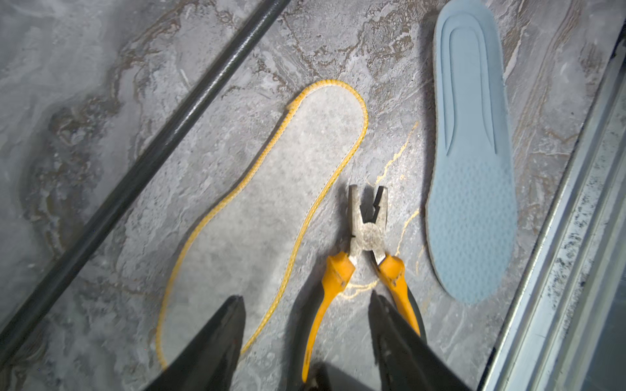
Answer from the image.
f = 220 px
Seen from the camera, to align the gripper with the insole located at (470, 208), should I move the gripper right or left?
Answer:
right
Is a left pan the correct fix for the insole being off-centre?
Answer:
no
